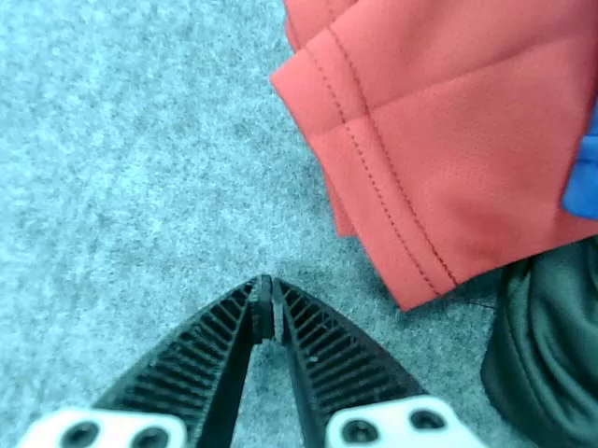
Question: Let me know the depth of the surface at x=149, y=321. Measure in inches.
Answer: 6 inches.

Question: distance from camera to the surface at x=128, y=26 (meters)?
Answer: 0.16 meters, roughly.

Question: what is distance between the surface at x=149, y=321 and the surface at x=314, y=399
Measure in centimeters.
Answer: Roughly 10 centimeters.

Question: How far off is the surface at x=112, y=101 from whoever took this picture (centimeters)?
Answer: Looks like 16 centimeters.

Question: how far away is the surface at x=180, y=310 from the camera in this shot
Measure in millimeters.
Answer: Close to 161 millimeters.

